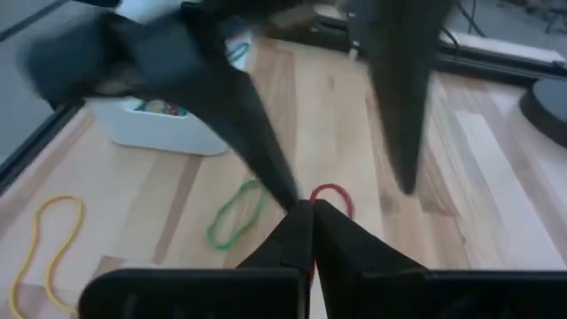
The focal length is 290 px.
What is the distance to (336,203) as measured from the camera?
27.5 centimetres

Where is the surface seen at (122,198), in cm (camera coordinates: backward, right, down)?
(-24.3, -13.7, 3.1)

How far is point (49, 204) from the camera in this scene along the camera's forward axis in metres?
0.23

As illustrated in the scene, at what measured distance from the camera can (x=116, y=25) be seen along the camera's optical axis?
0.318ft

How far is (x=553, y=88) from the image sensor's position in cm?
43.8

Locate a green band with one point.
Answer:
(236,217)

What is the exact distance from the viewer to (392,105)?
0.10m

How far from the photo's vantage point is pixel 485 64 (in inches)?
18.93

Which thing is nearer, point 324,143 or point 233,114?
point 233,114

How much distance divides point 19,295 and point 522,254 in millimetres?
404

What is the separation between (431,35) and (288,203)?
0.08 m

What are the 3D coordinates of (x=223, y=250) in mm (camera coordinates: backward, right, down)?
(-228, -48, 70)

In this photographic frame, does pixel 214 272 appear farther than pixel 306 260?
No

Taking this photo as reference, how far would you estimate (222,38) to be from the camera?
109 millimetres

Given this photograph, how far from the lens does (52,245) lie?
0.692 ft

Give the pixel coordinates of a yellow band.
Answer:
[53, 239]

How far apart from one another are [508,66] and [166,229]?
0.59 meters

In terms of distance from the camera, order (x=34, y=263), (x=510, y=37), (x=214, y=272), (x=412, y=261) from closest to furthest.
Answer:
1. (x=214, y=272)
2. (x=412, y=261)
3. (x=34, y=263)
4. (x=510, y=37)

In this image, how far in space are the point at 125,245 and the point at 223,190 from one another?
88mm
